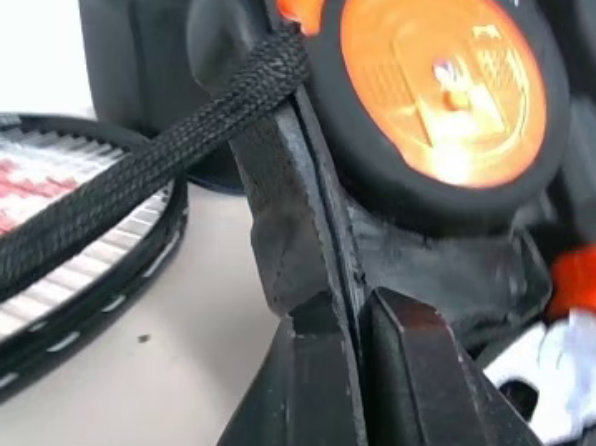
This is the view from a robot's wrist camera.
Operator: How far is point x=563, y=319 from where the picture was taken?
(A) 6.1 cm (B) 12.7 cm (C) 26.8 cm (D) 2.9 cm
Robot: (B) 12.7 cm
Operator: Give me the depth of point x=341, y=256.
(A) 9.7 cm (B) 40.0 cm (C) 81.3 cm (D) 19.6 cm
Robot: (A) 9.7 cm
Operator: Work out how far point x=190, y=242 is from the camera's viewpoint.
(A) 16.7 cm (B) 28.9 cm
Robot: (B) 28.9 cm
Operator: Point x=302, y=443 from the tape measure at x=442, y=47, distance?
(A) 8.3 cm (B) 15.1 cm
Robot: (A) 8.3 cm
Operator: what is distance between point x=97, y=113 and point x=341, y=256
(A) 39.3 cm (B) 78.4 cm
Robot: (A) 39.3 cm
